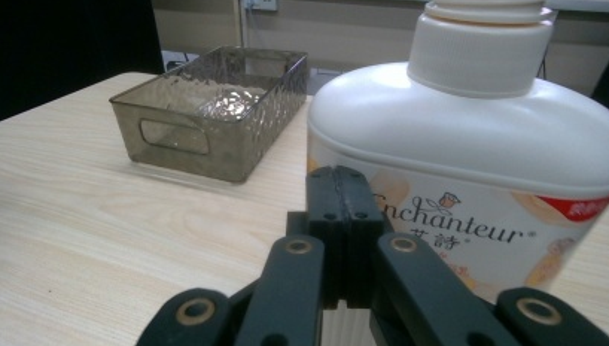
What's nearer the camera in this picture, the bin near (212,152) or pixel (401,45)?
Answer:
The bin near (212,152).
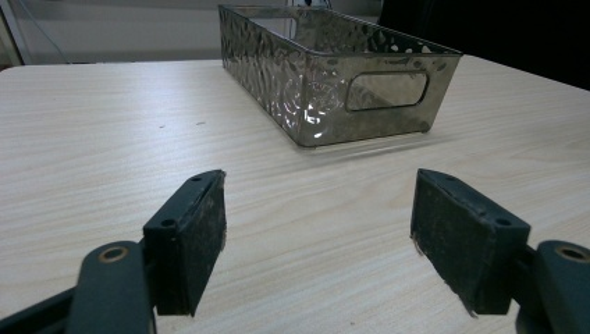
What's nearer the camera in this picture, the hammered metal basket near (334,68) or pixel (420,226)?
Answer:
Pixel (420,226).
